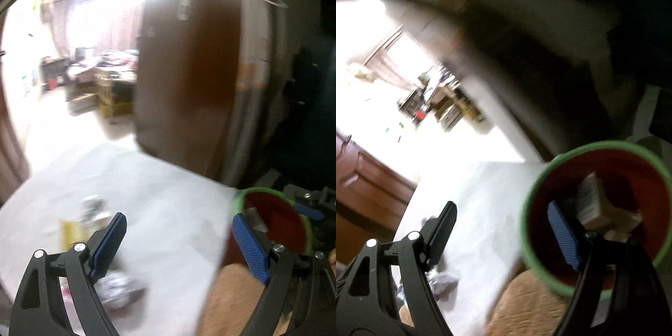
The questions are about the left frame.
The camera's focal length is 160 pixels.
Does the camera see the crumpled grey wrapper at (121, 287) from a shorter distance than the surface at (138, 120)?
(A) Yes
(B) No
A
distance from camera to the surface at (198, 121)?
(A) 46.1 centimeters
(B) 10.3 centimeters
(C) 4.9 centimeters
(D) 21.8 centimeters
A
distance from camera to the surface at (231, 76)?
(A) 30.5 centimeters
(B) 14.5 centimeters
A
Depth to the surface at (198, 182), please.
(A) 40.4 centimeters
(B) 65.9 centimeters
A
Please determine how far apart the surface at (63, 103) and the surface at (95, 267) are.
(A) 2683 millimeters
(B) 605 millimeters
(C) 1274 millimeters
A
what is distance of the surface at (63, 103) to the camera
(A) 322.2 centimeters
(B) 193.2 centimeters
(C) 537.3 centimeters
B
